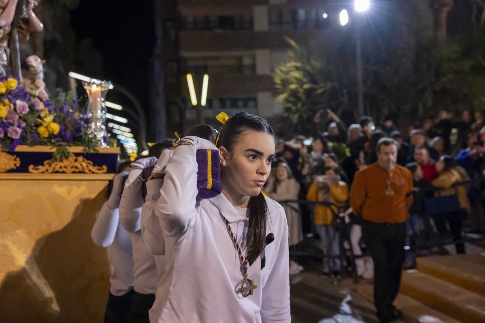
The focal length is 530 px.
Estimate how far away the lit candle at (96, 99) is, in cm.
523.0
